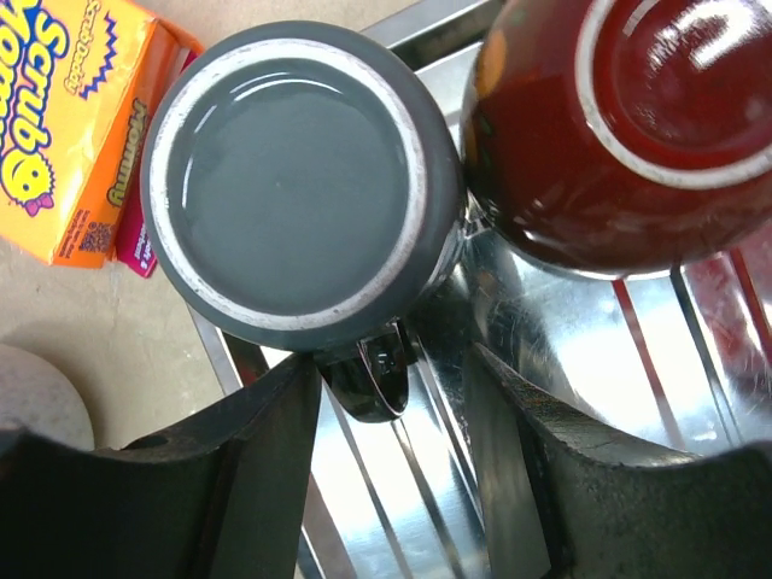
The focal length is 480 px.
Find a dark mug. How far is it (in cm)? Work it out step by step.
Position in the image: (304, 189)
Endpoints: (231, 334), (406, 67)
Span in pixels = √((406 − 231)² + (334 − 67)²) = 319 px
Physical span ≈ 7.9 cm
Distance = focal length × physical span ÷ span in pixels = 480 × 7.9 ÷ 319 = 11.9 cm
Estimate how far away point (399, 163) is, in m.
0.11
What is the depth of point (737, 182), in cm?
10.7
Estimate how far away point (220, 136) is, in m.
0.12
